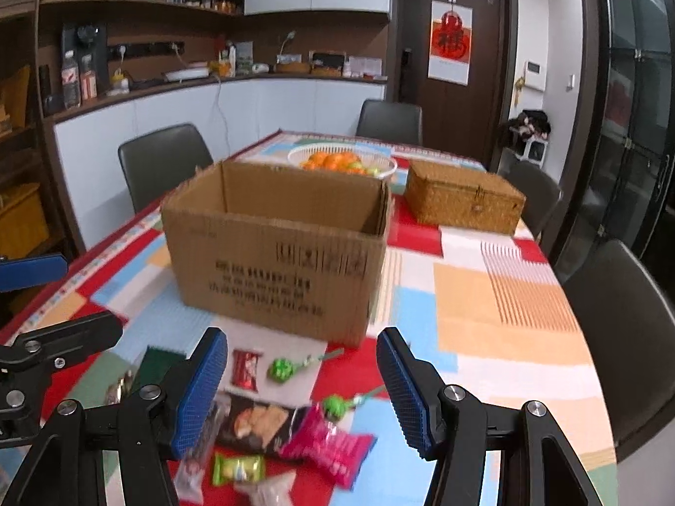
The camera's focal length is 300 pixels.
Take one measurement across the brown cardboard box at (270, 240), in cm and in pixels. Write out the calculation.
Real size ≈ 20.0 cm
Edges: (256, 323), (284, 167)
Apparent size = √((284 − 256)² + (323 − 167)²) = 158 px
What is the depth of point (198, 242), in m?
0.30
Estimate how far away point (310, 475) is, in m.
0.21
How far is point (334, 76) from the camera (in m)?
1.80
